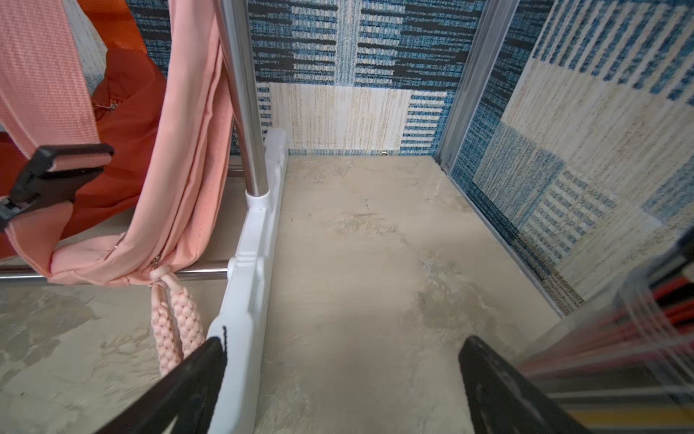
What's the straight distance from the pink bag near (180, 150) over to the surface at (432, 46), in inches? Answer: ~16.6 inches
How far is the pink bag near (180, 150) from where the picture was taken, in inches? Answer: About 6.9 inches.
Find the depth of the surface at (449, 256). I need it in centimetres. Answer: Roughly 31.6 centimetres.
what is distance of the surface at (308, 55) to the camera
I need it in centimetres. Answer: Around 39.7 centimetres.
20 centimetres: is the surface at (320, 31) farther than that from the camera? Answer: yes
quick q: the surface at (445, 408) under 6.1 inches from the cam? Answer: no
